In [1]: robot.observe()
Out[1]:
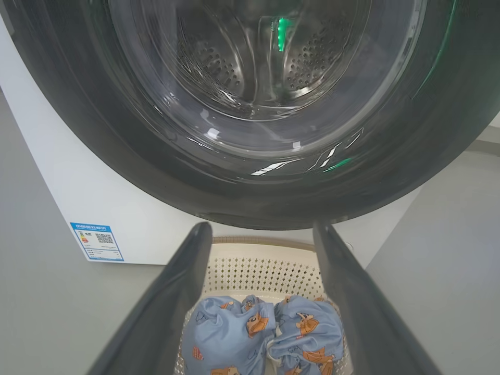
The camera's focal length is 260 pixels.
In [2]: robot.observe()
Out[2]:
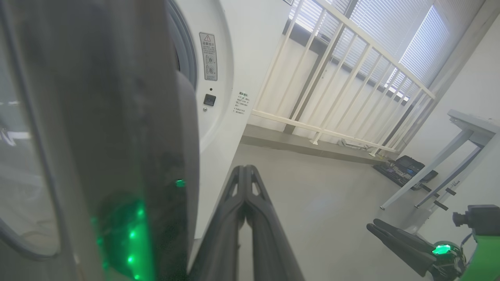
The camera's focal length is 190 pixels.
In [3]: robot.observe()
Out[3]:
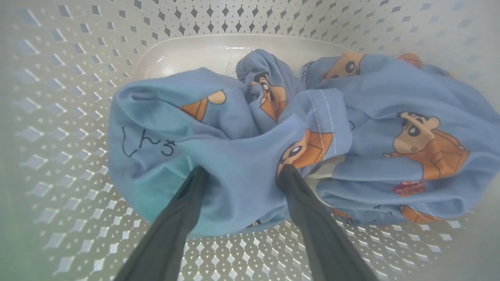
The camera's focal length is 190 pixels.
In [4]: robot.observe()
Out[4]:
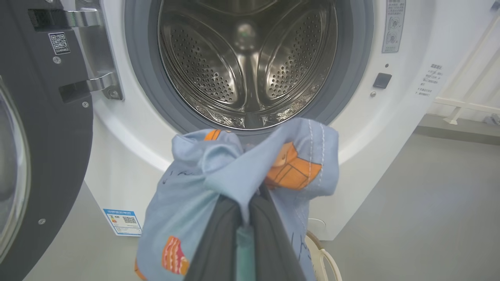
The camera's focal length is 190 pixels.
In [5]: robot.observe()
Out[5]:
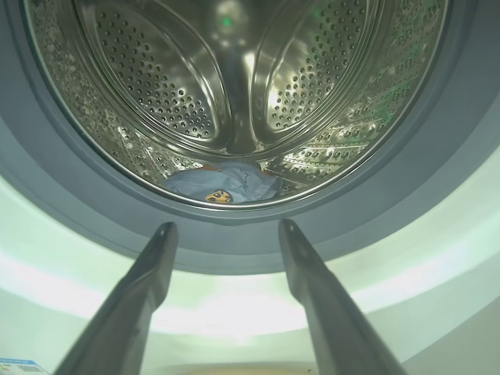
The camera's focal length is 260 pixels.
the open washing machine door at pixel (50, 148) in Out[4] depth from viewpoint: 7.3 inches
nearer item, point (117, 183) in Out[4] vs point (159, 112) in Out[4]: point (159, 112) in Out[4]
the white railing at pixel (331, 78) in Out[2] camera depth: 56.3 inches
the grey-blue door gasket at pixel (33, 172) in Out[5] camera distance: 5.4 inches
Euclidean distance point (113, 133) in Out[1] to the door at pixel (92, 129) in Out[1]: 0.9 inches
